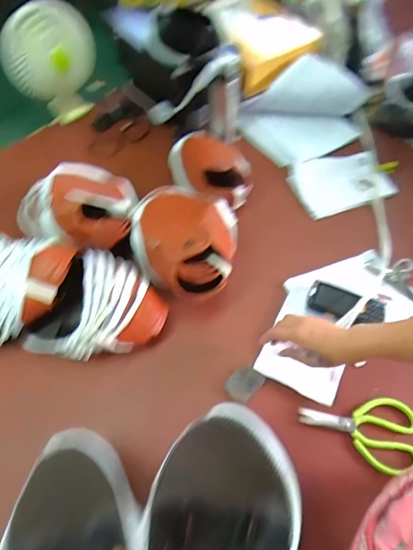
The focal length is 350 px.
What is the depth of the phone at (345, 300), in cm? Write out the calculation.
Edges: (307, 295), (383, 318)
Actual span across the view ≈ 15.7 cm
Apparent span = sqrt((383 - 307)^2 + (318 - 295)^2) = 79 px
Depth = focal length * actual span / apparent span = 350 * 15.7 / 79 = 69.6 cm
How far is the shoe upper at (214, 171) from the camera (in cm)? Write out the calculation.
Edges: (169, 152), (251, 188)
Actual span across the view ≈ 22.0 cm
Apparent span = sqrt((251 - 169)^2 + (188 - 152)^2) = 90 px
Depth = focal length * actual span / apparent span = 350 * 22.0 / 90 = 85.6 cm
